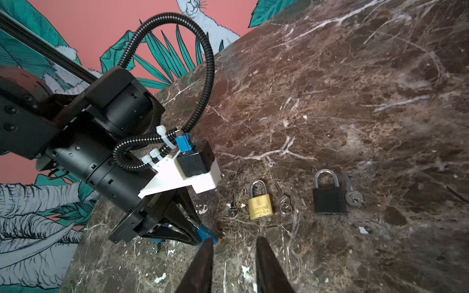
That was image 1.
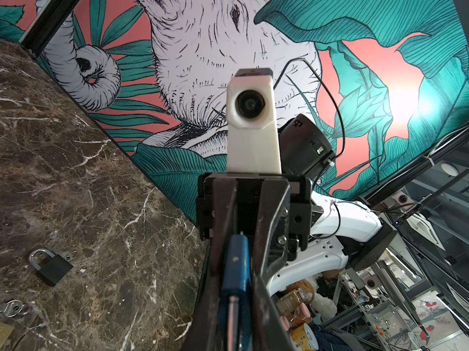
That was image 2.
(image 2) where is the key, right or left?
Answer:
left
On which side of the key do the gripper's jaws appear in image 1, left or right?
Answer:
left
